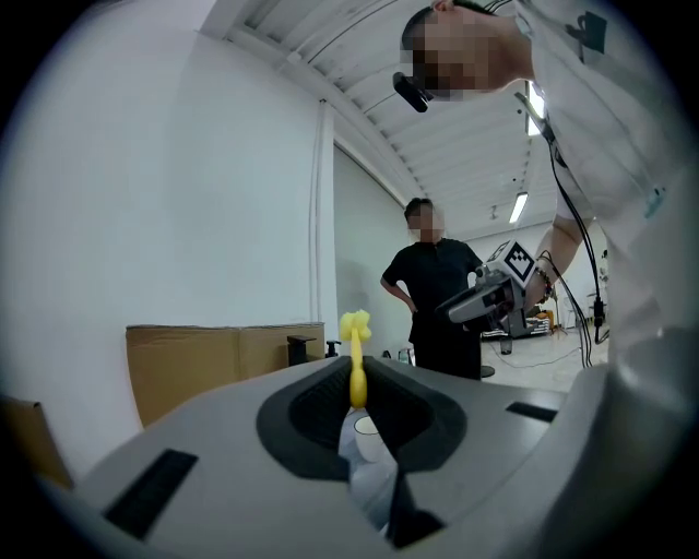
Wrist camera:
direct distance point 274,328–the brush near 355,366	47.2 centimetres
lens-to-brush near 355,366 distance	10.2 centimetres
measured distance point 488,157 to point 265,271	303.5 centimetres
depth of point 265,286	52.4 centimetres
